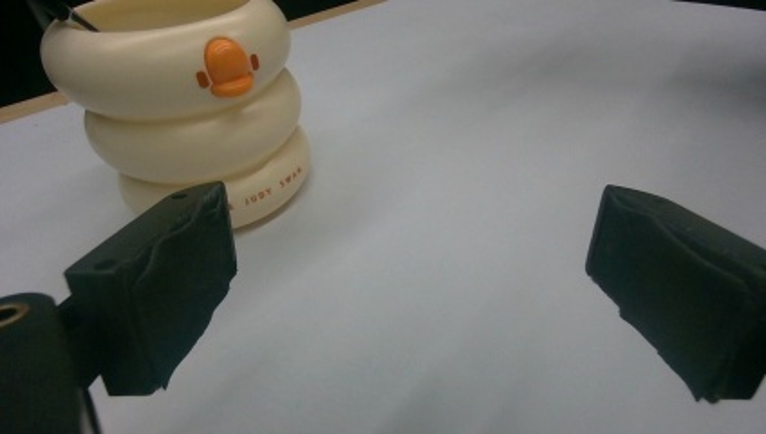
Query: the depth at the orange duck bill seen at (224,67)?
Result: 0.152 metres
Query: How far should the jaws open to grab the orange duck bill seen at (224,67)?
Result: 0.017 metres
